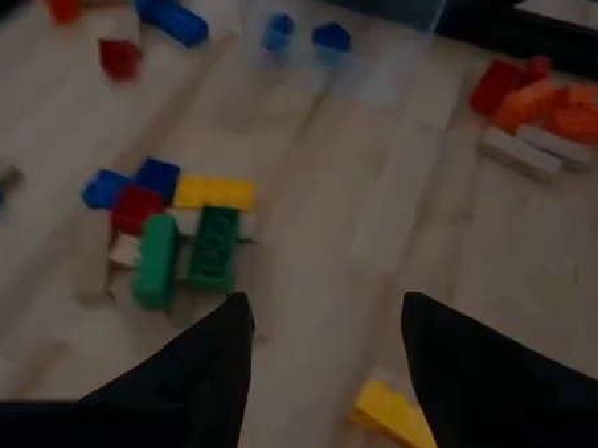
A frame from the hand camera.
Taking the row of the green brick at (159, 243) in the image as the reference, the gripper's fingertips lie below it.
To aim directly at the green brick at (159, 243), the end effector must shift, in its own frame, down.
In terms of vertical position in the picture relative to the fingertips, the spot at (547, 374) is further down.
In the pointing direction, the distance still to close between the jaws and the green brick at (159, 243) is 189 mm.
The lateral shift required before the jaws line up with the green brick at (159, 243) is 105 mm to the left.
